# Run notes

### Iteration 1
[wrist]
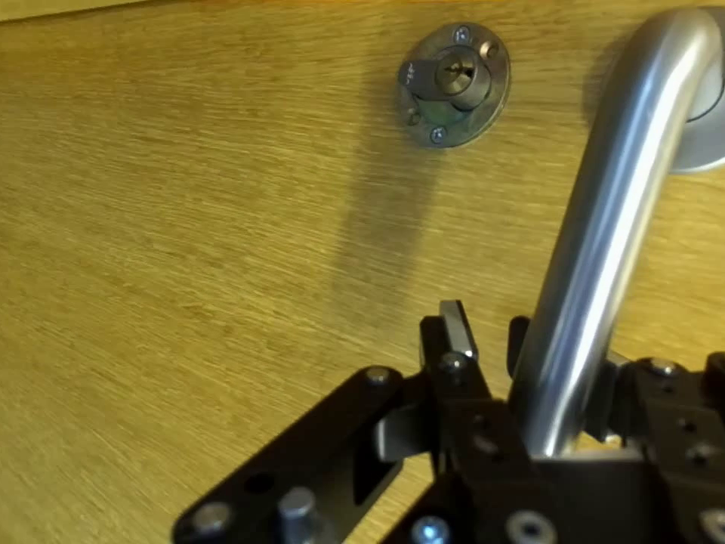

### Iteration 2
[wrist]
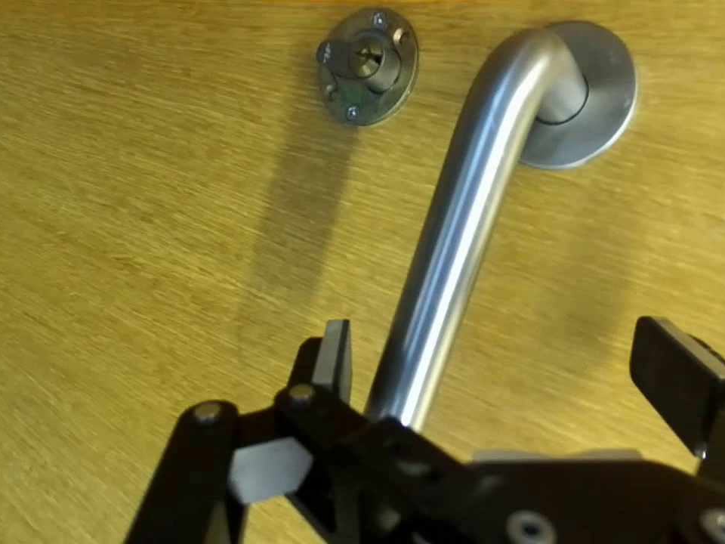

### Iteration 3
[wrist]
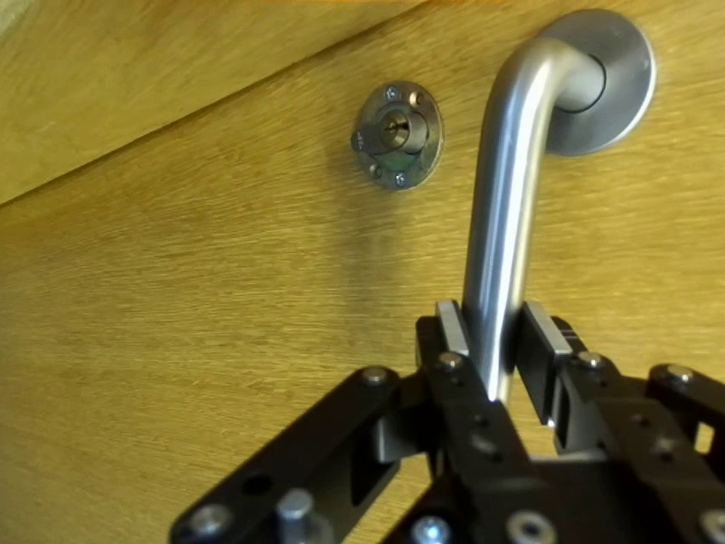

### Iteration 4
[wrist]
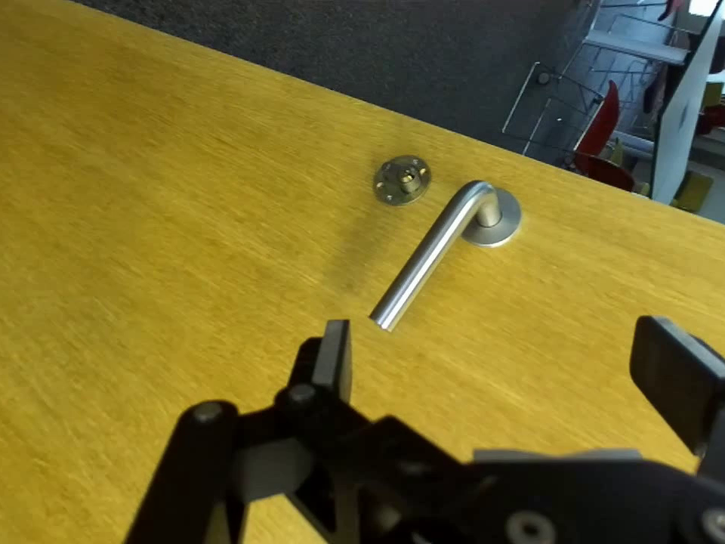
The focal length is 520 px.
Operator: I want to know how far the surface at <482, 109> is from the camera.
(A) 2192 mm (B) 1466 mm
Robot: (A)
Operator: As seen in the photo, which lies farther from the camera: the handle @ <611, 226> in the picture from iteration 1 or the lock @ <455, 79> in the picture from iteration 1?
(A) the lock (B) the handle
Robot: (A)
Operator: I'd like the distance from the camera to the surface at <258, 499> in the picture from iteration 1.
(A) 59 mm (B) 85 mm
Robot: (B)
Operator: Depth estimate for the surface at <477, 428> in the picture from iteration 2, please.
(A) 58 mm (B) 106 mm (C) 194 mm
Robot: (C)
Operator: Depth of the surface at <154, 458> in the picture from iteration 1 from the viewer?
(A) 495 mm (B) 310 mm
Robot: (B)
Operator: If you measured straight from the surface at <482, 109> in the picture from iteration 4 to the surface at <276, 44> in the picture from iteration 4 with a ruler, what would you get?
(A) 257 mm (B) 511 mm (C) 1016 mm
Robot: (C)
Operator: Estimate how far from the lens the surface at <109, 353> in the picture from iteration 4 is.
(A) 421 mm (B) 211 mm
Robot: (A)
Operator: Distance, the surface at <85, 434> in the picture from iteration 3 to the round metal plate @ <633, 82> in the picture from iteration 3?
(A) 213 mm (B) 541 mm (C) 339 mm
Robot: (B)
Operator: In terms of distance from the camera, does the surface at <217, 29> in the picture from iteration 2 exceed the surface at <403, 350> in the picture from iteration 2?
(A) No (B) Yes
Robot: (B)
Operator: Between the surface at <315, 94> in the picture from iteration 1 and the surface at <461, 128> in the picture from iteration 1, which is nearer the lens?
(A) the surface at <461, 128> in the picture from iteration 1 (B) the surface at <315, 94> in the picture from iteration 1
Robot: (A)
